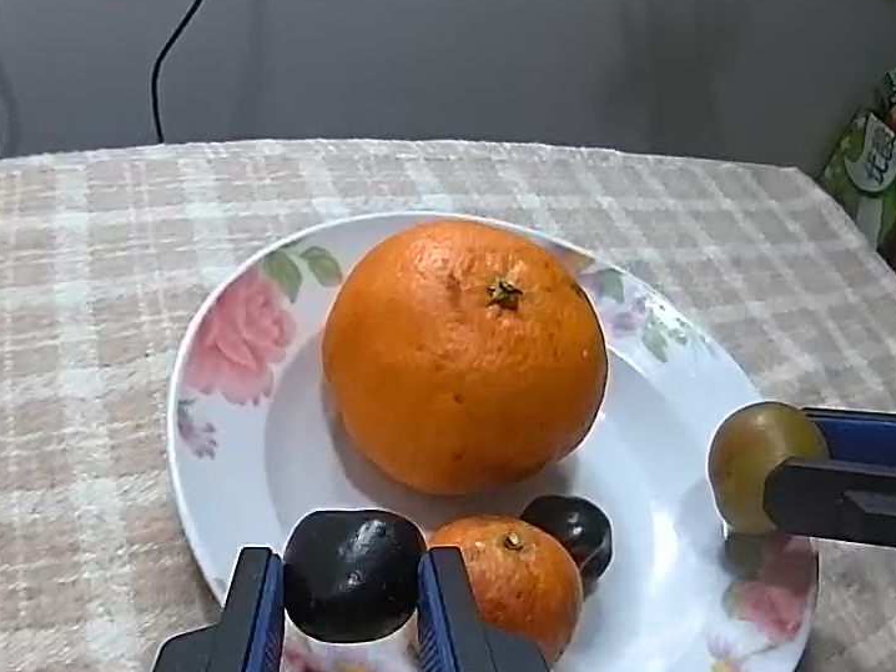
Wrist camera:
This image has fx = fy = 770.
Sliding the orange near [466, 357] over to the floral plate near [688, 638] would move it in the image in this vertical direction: down.
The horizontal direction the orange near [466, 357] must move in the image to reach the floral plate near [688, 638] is right.
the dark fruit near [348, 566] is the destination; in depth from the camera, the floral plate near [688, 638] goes closer
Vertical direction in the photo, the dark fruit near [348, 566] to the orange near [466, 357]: up.
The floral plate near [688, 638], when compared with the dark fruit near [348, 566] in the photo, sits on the right.
